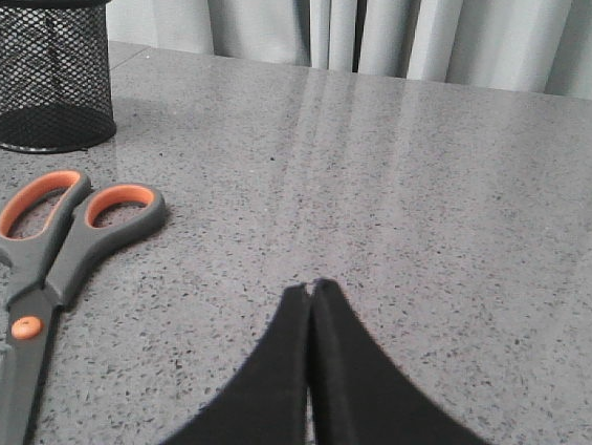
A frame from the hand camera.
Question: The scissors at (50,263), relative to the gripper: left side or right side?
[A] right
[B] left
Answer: [B]

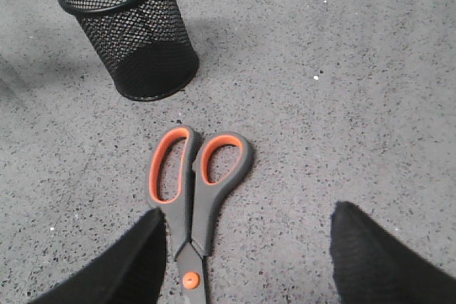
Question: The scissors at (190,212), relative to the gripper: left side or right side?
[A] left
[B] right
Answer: [A]

